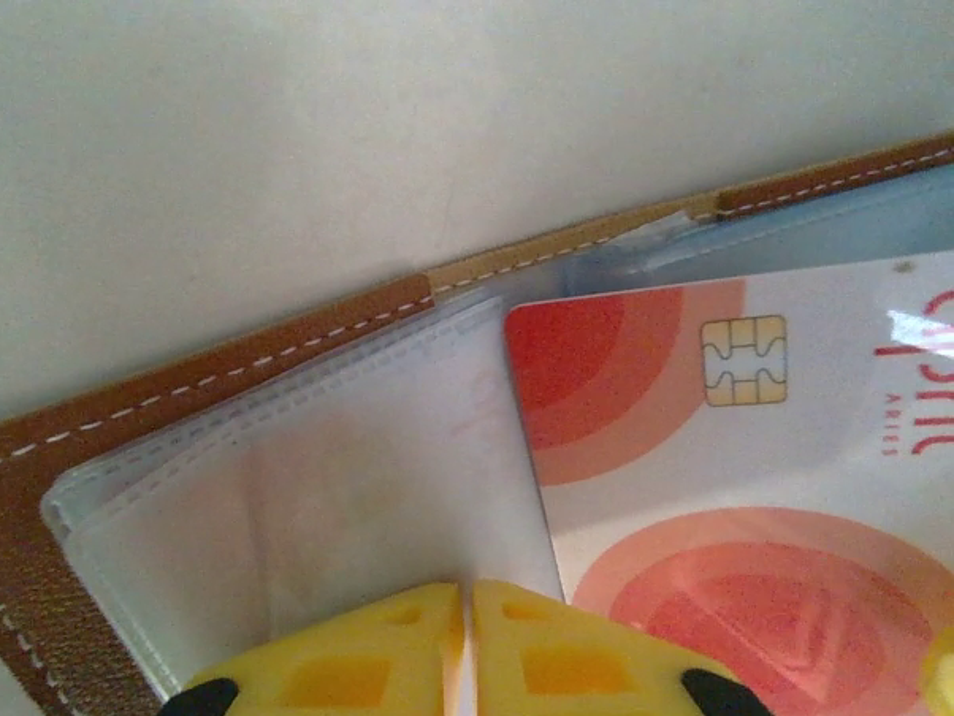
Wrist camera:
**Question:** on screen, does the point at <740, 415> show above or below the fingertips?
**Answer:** above

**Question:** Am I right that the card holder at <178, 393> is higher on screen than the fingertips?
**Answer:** yes

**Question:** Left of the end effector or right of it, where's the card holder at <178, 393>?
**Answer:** left

